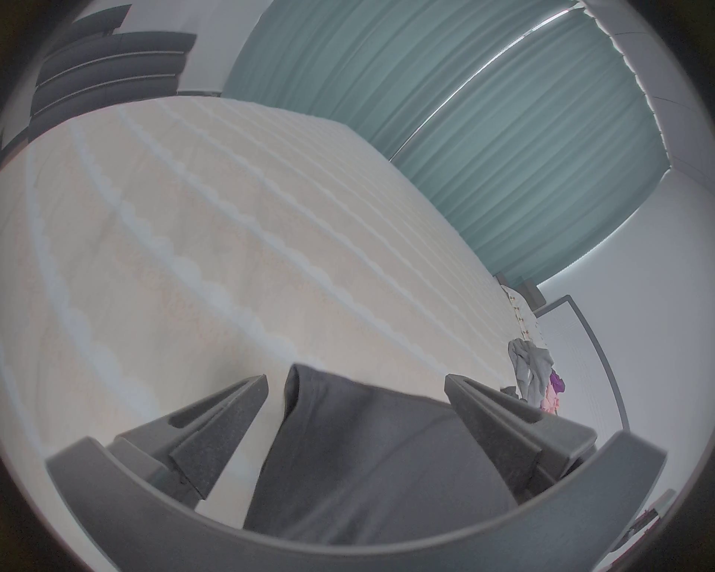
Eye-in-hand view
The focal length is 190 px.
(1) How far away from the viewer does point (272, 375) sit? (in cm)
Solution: Approximately 11.5 cm
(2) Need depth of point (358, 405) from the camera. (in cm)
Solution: Approximately 13.1 cm
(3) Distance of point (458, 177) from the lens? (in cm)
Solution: Approximately 115.3 cm
